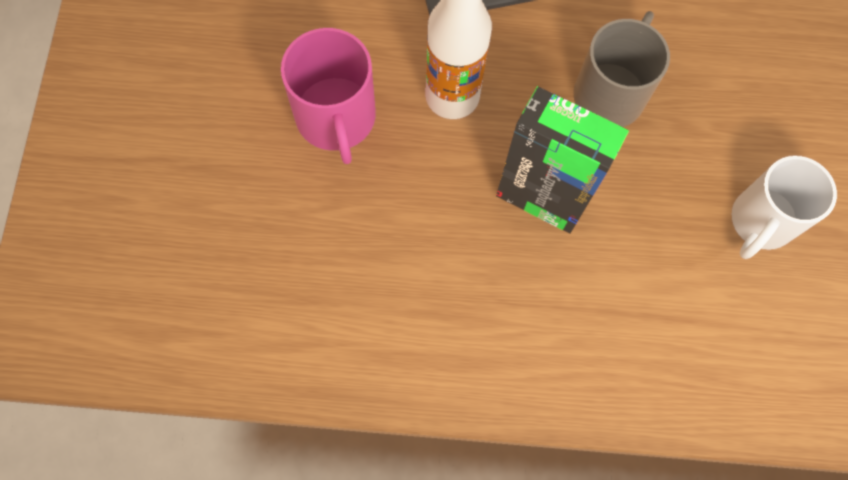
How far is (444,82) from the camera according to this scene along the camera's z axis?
2.697ft

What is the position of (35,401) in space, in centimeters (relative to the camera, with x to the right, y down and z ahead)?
(-37.8, 15.7, 79.7)

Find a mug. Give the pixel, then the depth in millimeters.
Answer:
(624, 64), 907 millimeters

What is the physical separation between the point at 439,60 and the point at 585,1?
0.827ft

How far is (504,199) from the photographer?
2.831 feet

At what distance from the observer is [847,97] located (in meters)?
0.911

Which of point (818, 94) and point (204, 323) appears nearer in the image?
point (204, 323)

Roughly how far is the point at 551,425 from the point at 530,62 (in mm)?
398

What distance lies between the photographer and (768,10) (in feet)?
3.095

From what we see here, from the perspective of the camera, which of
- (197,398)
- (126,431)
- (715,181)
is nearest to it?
(197,398)

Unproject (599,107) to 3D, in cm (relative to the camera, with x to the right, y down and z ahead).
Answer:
(18.4, -13.9, 86.0)

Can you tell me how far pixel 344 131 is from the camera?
79.5 centimetres

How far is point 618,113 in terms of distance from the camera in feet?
2.821

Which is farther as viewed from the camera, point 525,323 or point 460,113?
point 460,113

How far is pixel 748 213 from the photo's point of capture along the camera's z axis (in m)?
0.825

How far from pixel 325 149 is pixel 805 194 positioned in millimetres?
500

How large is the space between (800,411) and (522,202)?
0.341 m

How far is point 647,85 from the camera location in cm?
81.1
